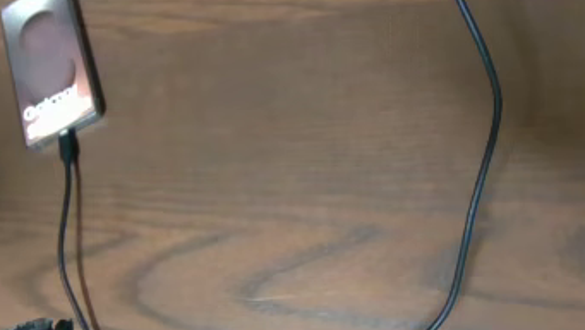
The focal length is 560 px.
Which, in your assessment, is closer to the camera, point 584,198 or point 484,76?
point 584,198

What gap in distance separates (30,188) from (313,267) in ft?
0.870

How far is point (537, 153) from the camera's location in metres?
0.382

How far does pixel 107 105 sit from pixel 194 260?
16.6 centimetres

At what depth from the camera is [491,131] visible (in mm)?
394

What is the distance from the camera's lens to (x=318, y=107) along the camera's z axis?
44.0cm

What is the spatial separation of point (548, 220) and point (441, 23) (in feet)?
0.559

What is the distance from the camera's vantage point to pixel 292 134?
0.440 metres

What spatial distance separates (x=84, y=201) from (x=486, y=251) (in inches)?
12.74

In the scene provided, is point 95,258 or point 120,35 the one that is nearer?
point 95,258

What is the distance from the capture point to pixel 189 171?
0.457 m

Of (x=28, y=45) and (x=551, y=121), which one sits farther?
(x=28, y=45)

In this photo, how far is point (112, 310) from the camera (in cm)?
44.3

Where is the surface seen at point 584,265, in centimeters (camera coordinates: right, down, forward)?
(19.1, 6.6, 35.6)

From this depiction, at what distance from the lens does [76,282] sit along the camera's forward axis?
45.9 cm

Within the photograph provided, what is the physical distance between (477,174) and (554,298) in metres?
0.095

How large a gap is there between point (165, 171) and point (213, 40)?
12.0 centimetres

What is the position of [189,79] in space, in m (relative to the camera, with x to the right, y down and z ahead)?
(-0.087, -0.073, 0.481)

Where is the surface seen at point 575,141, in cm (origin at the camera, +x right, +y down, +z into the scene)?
(19.8, -1.6, 37.7)

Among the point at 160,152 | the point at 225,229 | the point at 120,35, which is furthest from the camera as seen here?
the point at 120,35

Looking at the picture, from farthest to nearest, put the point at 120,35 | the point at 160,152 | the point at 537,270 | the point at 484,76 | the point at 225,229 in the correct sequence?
the point at 120,35, the point at 160,152, the point at 225,229, the point at 484,76, the point at 537,270

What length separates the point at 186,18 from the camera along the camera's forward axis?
0.500 m

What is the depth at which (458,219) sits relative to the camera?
1.266ft
